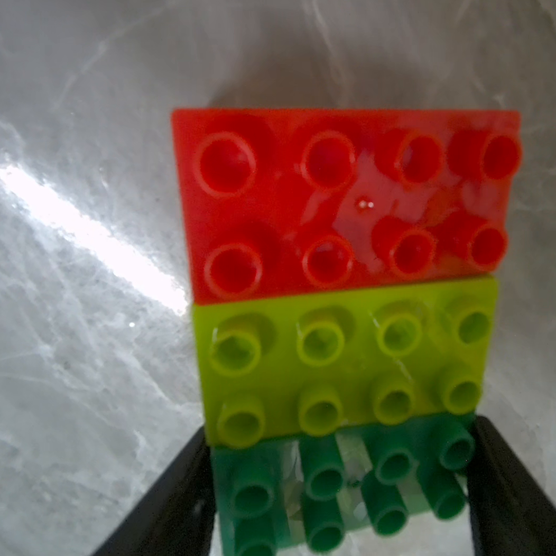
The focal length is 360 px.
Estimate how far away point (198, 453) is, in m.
0.082
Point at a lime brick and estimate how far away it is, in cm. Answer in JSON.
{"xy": [318, 363], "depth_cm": 7.0}
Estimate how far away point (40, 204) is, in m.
0.093
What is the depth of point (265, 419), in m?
0.072
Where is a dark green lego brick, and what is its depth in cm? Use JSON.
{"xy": [371, 475], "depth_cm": 8.4}
